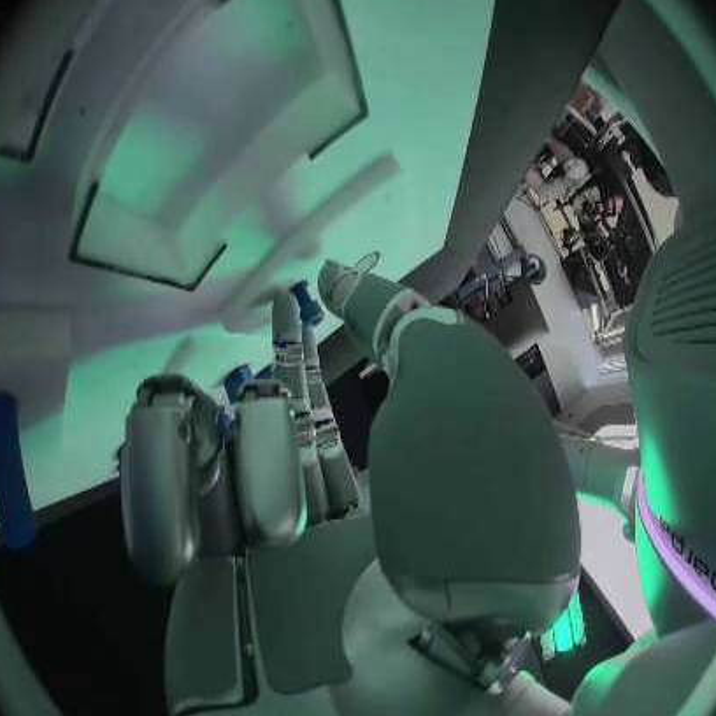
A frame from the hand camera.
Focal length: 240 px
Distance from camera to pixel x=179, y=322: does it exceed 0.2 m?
No.
